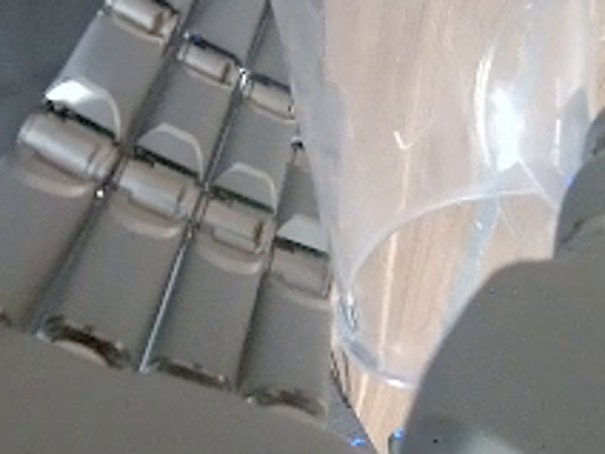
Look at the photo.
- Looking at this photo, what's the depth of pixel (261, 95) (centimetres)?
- 13.6 cm
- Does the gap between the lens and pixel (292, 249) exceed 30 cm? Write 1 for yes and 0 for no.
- 0
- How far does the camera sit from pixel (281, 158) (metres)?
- 0.132 m
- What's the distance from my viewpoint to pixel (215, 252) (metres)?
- 0.115 m
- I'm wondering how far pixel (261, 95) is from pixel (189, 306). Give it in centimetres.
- 4.9 cm
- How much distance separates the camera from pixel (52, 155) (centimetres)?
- 10.1 cm
